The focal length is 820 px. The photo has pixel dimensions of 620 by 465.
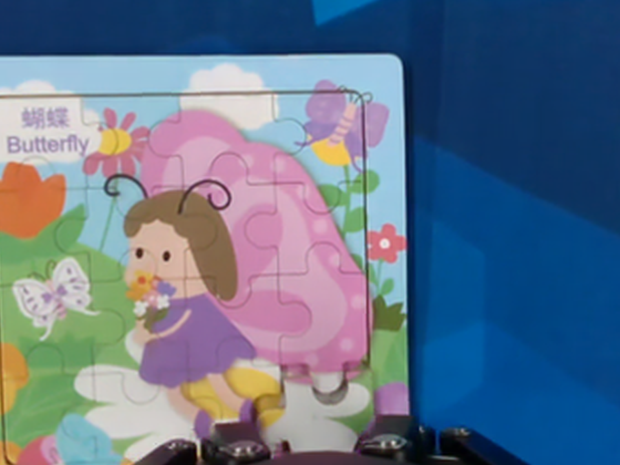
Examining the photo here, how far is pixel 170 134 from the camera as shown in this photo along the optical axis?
27.4cm

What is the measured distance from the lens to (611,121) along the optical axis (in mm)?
288

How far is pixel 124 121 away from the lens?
27.3 centimetres

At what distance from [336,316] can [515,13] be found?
12.1cm

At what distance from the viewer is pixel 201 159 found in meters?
0.28

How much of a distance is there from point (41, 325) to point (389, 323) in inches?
4.62

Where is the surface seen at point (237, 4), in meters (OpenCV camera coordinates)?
(-0.024, -0.076, 0.275)

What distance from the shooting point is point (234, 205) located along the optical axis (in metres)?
0.28

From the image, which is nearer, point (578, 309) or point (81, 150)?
point (81, 150)

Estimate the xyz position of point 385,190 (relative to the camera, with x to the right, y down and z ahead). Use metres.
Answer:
(0.026, -0.014, 0.282)

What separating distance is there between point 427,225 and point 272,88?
0.07m

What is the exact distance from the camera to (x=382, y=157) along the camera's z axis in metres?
0.28

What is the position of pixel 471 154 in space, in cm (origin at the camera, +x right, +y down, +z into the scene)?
(5.6, -2.7, 28.6)

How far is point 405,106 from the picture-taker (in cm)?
28.3

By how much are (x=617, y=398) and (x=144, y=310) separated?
17.1 centimetres

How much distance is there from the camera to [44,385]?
0.28m

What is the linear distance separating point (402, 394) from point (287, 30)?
0.433 ft

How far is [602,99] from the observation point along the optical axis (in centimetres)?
28.7

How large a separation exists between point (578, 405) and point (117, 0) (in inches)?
8.42
